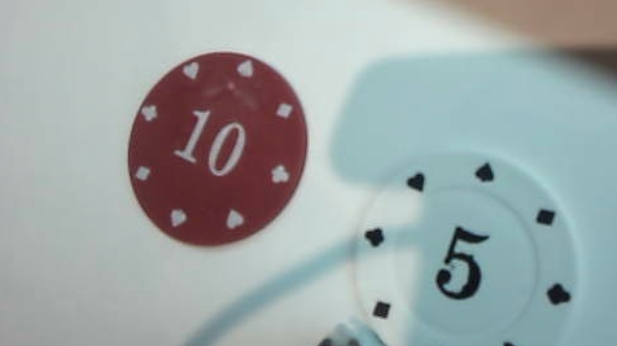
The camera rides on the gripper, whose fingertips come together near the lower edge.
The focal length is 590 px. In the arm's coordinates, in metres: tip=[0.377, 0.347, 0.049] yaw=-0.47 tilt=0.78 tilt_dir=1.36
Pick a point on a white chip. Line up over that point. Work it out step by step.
White chip: pixel (465, 267)
Where the gripper would land: (361, 330)
Error right in the image ≈ 0.020 m
Error up in the image ≈ 0.012 m
Image right, in the arm's axes = (cos(yaw), sin(yaw)) = (cos(-0.47), sin(-0.47)) = (0.892, -0.453)
Image up, in the arm's axes = (-sin(yaw), cos(yaw)) = (0.453, 0.892)
Move = error right × image right + error up × image up = 0.020 × (0.892, -0.453) + 0.012 × (0.453, 0.892) = (0.023, 0.002) m
Goal = tip + move = (0.377, 0.347) + (0.023, 0.002) = (0.400, 0.349) m
Length of the move = √(0.023² + 0.002²) = 0.023 m
Lined up to begin with (within 0.02 m)? 0.023 ≥ 0.02, so no
